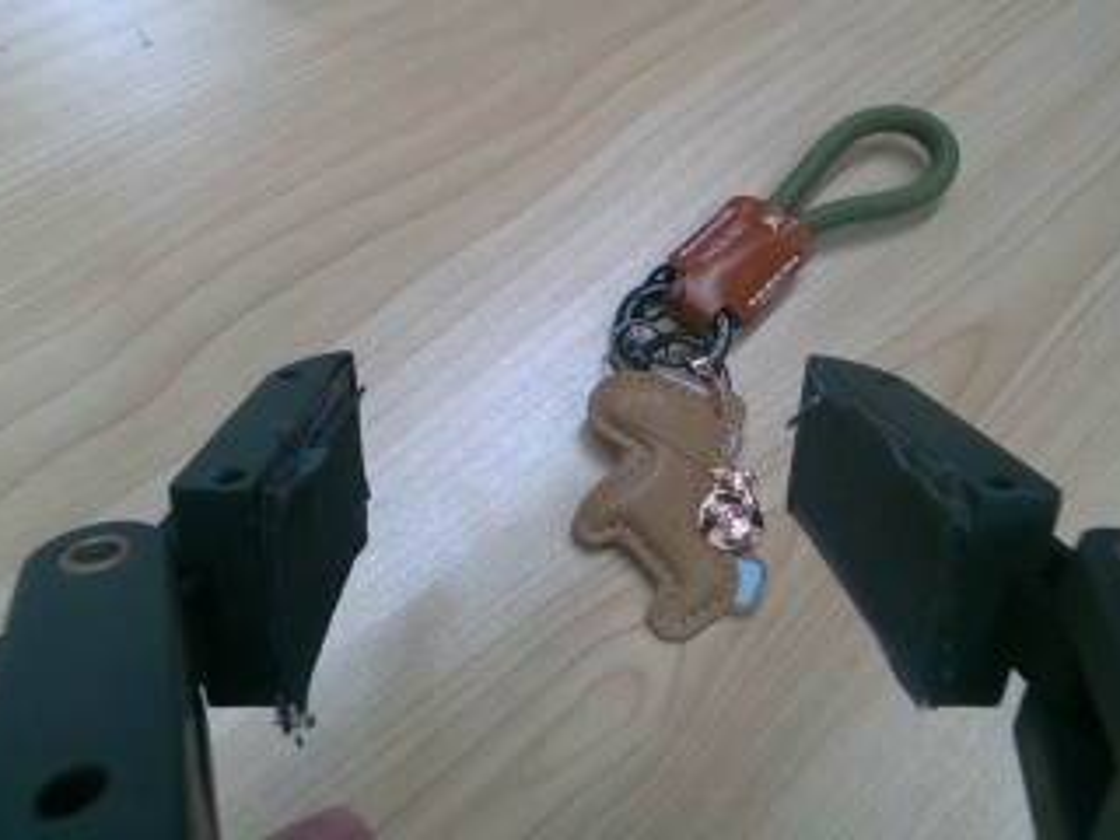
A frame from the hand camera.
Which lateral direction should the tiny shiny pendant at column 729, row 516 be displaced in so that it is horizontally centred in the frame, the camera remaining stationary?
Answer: Left.
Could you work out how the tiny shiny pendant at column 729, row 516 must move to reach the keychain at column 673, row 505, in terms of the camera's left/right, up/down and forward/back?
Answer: Left: 0.012 metres, then up: 0.002 metres, then back: 0.002 metres.
